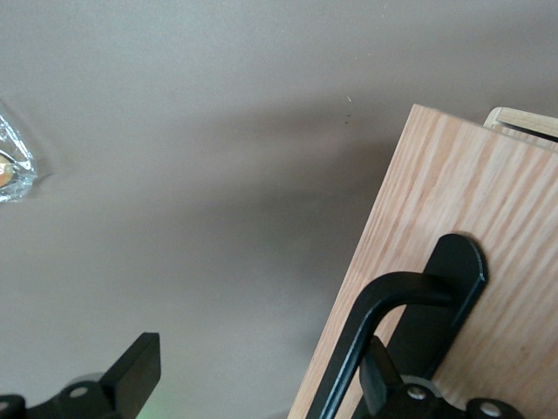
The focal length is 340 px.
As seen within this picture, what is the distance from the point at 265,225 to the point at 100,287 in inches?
8.35

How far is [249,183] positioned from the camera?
1.209 feet

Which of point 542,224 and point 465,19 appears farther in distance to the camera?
point 465,19

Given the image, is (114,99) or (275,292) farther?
(275,292)

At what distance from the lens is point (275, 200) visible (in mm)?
381

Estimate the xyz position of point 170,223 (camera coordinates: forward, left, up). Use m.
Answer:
(0.378, 0.124, -0.011)

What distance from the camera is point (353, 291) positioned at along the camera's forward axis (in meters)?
0.204

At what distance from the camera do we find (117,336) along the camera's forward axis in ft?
1.439

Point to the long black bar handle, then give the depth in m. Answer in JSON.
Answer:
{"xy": [366, 315], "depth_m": 0.132}

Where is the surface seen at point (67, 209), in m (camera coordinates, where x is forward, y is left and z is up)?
(0.357, 0.227, 0.005)

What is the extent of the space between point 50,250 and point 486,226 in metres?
0.418

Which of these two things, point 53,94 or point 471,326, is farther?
point 53,94

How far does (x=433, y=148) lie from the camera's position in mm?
159

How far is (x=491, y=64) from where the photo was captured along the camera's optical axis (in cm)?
34.3

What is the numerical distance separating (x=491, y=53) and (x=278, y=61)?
215mm

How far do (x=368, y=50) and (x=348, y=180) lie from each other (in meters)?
0.133

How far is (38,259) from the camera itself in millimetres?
377

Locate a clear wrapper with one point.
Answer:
[10,167]

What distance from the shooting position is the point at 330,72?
0.328 meters
